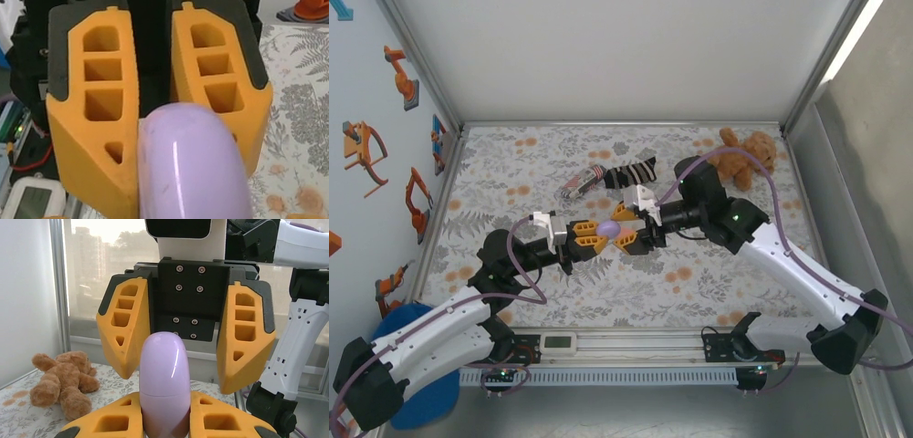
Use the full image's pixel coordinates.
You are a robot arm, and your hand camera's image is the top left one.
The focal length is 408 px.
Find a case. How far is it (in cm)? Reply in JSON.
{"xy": [193, 213], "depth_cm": 8.1}
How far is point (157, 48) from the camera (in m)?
0.167
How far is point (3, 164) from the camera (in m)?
0.479
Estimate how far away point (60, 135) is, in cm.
11.1
